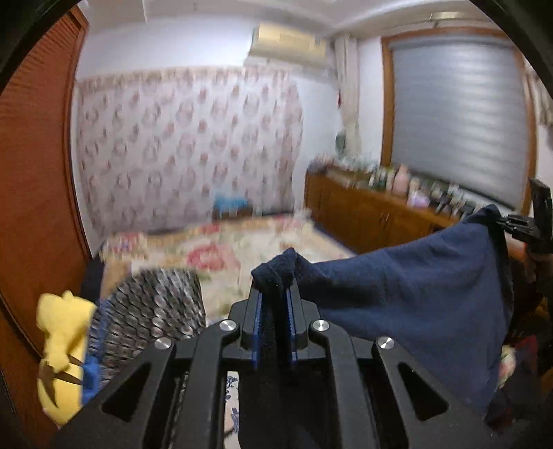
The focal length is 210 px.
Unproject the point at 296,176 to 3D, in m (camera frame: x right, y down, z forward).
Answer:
(0.234, -0.587, 2.303)

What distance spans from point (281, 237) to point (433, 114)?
169.1 centimetres

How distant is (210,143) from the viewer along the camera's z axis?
70.30 inches

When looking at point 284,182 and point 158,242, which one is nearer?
point 158,242

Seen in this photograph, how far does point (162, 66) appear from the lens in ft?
4.181

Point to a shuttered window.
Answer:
[459,131]

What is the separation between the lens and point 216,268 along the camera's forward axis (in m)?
0.992

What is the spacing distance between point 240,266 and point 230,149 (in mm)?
1310

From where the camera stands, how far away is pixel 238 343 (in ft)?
0.236

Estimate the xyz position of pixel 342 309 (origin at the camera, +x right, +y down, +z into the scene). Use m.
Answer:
(0.051, 0.060, 0.147)

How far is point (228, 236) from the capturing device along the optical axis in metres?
1.309

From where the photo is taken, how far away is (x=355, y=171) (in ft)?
5.564

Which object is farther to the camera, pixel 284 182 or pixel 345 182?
pixel 284 182

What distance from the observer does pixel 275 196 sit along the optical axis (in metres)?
2.241

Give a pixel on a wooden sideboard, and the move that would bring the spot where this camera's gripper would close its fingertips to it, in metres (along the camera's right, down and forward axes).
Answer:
(373, 211), offset (0.794, -0.180, 1.447)

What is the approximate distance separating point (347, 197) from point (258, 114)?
116.0 centimetres

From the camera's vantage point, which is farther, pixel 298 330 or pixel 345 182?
pixel 345 182

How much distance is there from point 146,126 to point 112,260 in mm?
1226

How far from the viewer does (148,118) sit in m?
1.425
